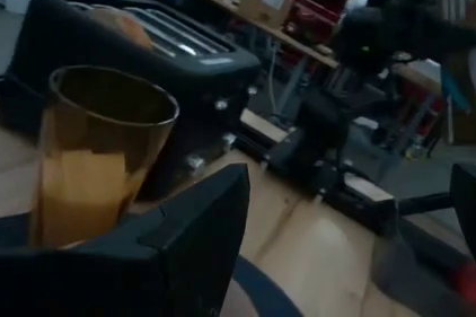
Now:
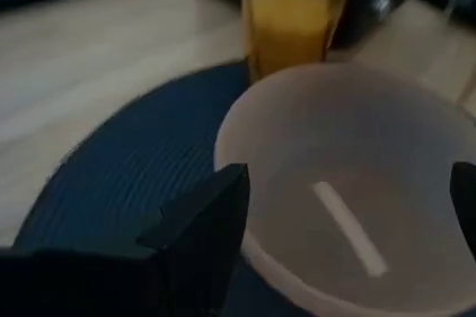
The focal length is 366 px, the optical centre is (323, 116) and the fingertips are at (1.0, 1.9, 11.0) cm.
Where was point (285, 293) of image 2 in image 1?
out of view
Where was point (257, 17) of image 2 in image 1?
[46, 186]
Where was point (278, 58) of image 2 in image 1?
[64, 224]
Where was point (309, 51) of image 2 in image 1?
[103, 221]
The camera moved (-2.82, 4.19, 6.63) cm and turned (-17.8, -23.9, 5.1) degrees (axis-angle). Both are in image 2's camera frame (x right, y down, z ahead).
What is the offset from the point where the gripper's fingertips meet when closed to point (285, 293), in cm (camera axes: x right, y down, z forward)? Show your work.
In image 1: out of view, so can't triangulate
Depth by eye ≈ 15.5 cm
Right of the camera = (x - centre x) × depth / focal length = (285 - 323) × 15.5 / 366 = -1.6 cm
Down from the camera = (y - centre y) × depth / focal length = (293 - 116) × 15.5 / 366 = 7.5 cm
From the fingertips = (right, down, depth) - fingertips = (-1.6, 7.5, 15.5) - (1.0, 1.9, 11.0) = (-2.6, 5.6, 4.5) cm
Between the fingers? no
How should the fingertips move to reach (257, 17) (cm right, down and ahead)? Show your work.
In image 1: (46, 186)
Lens distortion: small
Without the rotation = (46, 186) rotated by (17.8, 23.9, -5.1) degrees = (241, 81)
Parallax in y = 81 - 17 = 64 px
Pixels from centre = 81 - 116 = -35 px
Depth = (focal length × move down - pixels from centre × move ahead) / parallax = (366 × 4.19 - (-35) × 6.63) / 64 = (1533.54 - (-232.05)) / 64 = 1765.59 / 64 = 27.6 cm
Right of the camera = (x - centre x) × depth / focal length = (257 - 323) × 27.6 / 366 = -5.0 cm
Down from the camera = (y - centre y) × depth / focal length = (17 - 116) × 27.6 / 366 = -7.5 cm
From the fingertips = (right, down, depth) - fingertips = (-5.0, -7.5, 27.6) - (1.0, 1.9, 11.0) = (-6.0, -9.4, 16.6) cm
Between the fingers? no
